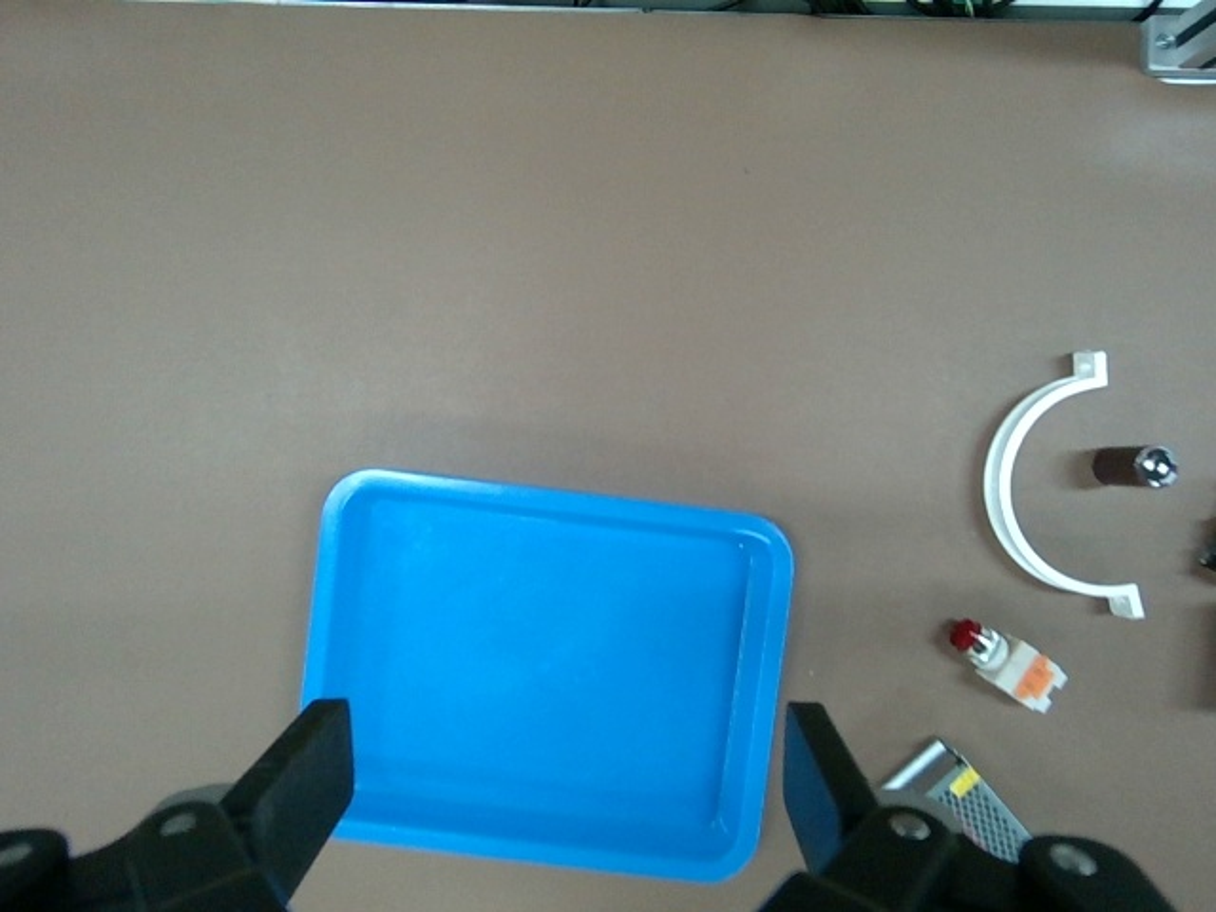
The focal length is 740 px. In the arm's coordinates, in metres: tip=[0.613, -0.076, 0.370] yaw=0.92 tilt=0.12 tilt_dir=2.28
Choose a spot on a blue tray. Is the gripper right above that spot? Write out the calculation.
Blue tray: at (555, 660)
Where the gripper would land: (589, 563)
Error right in the picture ~ -0.025 m
Error up in the picture ~ -0.071 m
Picture right, in the arm's axes = (cos(yaw), sin(yaw)) = (cos(0.92), sin(0.92)) = (0.606, 0.796)
Picture up, in the arm's axes = (-sin(yaw), cos(yaw)) = (-0.796, 0.606)
Move = error right * picture right + error up * picture up = -0.025 * (0.606, 0.796) + (-0.071) * (-0.796, 0.606) = (0.041, -0.063) m
Goal = tip + move = (0.613, -0.076) + (0.041, -0.063) = (0.654, -0.139) m
Length of the move = sqrt(0.041**2 + (-0.063)**2) = 0.075 m
Lined up (within 0.02 m)? 0.075 >= 0.02, so no
